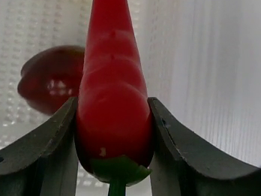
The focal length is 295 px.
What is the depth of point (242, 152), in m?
0.328
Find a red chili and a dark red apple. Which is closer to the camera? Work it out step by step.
Red chili: pixel (111, 68), depth: about 13.0 cm
Dark red apple: pixel (51, 77), depth: about 27.9 cm
Depths: 13.0 < 27.9
Closer to the camera: red chili
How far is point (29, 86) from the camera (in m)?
0.288
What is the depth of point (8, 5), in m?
0.366
